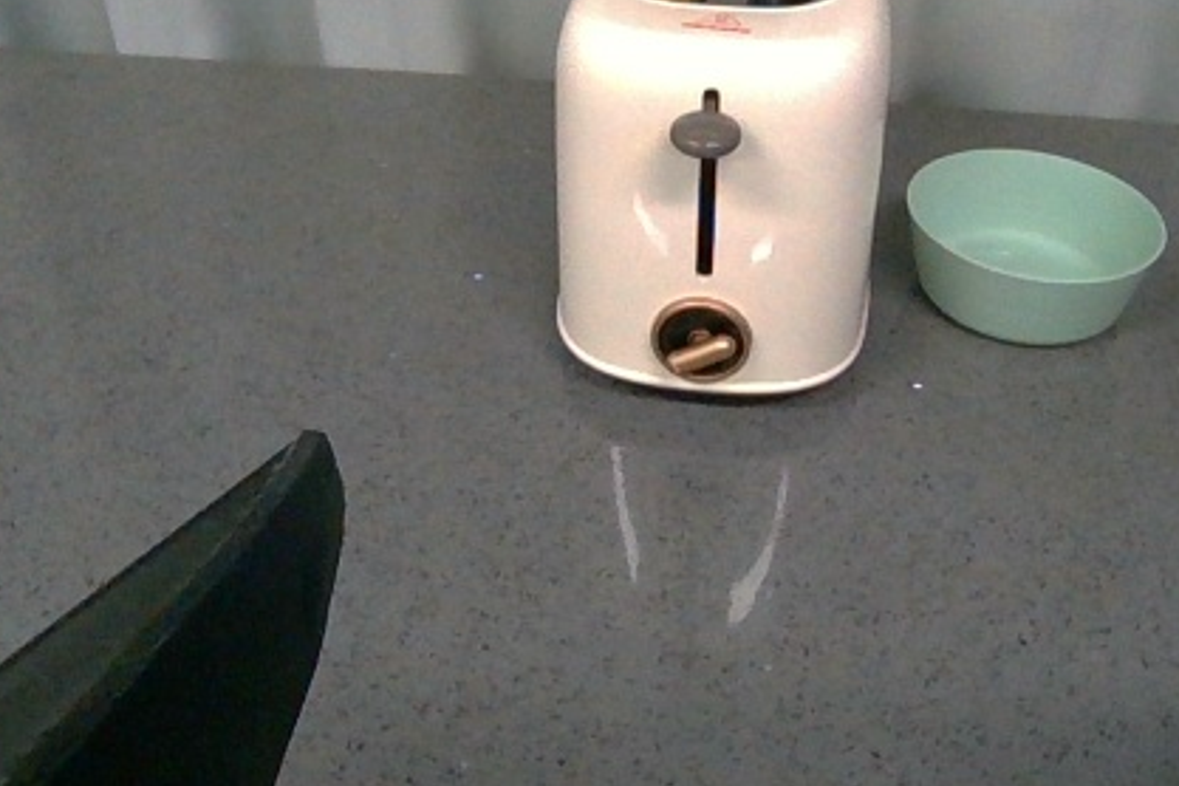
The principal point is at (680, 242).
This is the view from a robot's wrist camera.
(1) What would the coordinates of the cream toaster be in the camera's reference frame (x right, y down, z forward), in centimetres?
Solution: (1.4, -4.1, 38.3)
